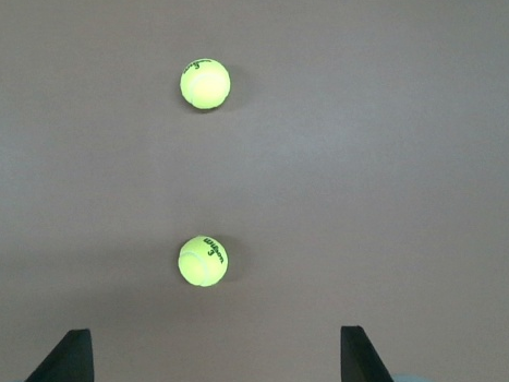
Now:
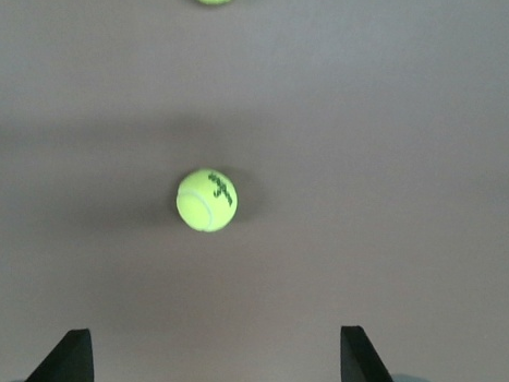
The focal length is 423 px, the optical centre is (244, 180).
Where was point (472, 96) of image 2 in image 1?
[409, 171]
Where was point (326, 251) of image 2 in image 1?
[305, 305]
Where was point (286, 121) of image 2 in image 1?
[264, 196]
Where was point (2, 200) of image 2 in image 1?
[34, 267]
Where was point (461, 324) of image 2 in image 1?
[431, 371]
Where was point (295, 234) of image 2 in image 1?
[278, 290]
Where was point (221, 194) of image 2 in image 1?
[214, 254]
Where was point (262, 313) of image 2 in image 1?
[253, 365]
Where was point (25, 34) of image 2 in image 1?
[64, 136]
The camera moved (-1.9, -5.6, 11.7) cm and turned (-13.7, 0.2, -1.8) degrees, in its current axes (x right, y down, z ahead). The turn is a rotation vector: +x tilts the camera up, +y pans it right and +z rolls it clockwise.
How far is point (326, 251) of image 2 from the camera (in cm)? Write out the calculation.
In image 1: (305, 305)
Lens distortion: small
Without the rotation = (305, 305) rotated by (13.7, -0.2, 1.8) degrees = (299, 202)
Shift in y = 202 − 251 = -49 px
Pixels from centre = 202 − 180 = 22 px
Depth = (focal length × move down − pixels from centre × move ahead) / shift = (423 × (-5.6) − 22 × 11.7) / (-49) = (-2368.8 − 257.4) / (-49) = -2626.2 / (-49) = 53.6 cm
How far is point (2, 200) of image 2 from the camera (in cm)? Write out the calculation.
In image 1: (34, 267)
Lens distortion: small
Without the rotation = (34, 267) rotated by (13.7, -0.2, 1.8) degrees = (35, 158)
Shift in y = 158 − 200 = -42 px
Pixels from centre = 158 − 180 = -22 px
Depth = (focal length × move down − pixels from centre × move ahead) / shift = (423 × (-5.6) − (-22) × 11.7) / (-42) = (-2368.8 − (-257.4)) / (-42) = -2111.4 / (-42) = 50.3 cm
